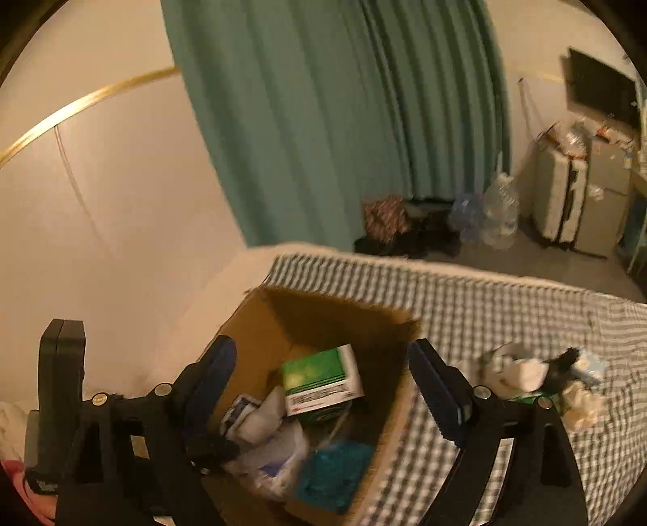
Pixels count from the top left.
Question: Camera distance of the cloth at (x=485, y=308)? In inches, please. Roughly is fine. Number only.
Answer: 14

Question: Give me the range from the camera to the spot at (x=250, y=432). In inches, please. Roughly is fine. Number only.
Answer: 10

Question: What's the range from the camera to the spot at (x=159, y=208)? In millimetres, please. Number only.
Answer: 429

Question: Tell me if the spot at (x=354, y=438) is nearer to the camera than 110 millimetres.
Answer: no

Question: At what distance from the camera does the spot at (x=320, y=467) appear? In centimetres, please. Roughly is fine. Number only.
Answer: 21

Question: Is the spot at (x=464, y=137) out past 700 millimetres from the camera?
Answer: yes

